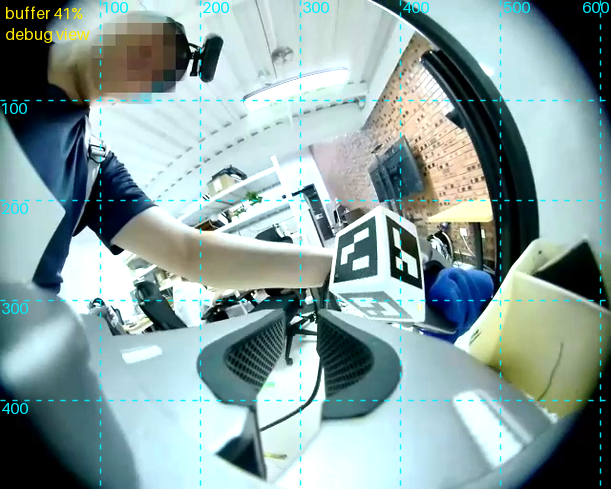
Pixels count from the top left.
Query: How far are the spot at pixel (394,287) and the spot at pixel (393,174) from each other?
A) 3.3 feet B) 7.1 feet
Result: B)
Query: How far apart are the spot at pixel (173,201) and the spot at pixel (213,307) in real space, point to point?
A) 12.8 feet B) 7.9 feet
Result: B)
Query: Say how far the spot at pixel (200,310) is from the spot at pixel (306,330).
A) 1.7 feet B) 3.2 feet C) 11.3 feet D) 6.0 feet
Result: B)
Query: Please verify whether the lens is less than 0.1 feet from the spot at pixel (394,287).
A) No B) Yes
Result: A)
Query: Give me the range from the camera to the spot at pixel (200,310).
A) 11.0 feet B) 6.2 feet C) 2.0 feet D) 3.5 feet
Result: D)
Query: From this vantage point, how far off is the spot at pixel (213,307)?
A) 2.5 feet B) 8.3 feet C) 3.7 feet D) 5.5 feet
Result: C)
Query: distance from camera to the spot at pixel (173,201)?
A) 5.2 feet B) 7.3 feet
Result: B)
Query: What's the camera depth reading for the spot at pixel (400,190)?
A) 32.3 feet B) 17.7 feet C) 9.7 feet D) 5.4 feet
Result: D)
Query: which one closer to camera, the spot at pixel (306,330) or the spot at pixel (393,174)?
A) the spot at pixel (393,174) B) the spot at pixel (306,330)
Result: B)
